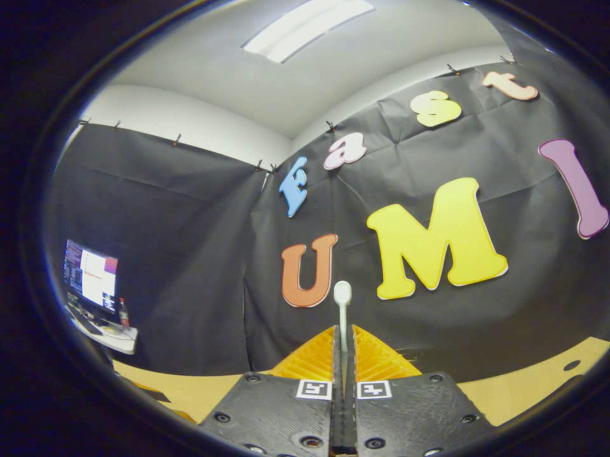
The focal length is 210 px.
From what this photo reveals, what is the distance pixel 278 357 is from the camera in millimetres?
771

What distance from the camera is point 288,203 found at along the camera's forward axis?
46.45 inches

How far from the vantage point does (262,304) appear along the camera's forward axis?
97.4 centimetres

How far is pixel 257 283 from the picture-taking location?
3.551 ft

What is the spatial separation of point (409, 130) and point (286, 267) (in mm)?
892

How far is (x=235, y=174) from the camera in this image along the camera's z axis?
148.5 centimetres

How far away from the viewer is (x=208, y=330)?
92.5 centimetres

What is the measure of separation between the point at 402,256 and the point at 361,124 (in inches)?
31.64

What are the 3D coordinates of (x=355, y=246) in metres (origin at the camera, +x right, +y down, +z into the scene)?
(0.179, 0.074, 0.708)

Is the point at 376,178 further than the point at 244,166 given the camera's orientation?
No

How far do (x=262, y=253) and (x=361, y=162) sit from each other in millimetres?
779

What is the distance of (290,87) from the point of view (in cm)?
172.8

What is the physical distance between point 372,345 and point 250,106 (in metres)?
2.634

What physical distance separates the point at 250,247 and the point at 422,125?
1230 mm

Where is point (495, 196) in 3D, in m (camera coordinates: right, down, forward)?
(0.485, -0.104, 0.351)

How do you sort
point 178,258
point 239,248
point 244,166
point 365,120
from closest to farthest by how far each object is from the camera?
point 365,120 → point 178,258 → point 239,248 → point 244,166

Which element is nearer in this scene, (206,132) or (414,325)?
(414,325)

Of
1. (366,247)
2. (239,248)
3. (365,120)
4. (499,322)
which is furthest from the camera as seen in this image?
(239,248)

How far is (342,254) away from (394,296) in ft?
0.909

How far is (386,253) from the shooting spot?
589mm

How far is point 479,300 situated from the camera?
1.046 ft

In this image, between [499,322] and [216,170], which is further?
[216,170]

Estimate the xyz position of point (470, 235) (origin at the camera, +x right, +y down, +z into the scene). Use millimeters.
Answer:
(415, 17, 392)
